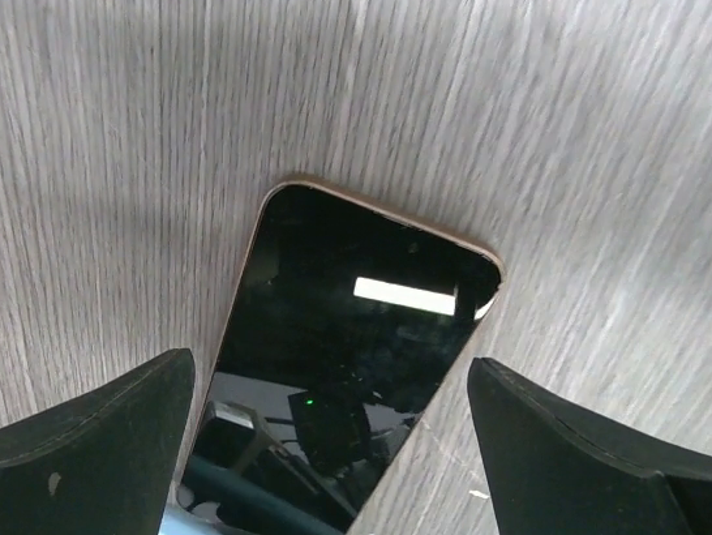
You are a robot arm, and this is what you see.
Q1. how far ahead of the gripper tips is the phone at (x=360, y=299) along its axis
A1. About 2.6 centimeters.

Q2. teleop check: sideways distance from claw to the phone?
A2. It's 1.0 centimeters right.

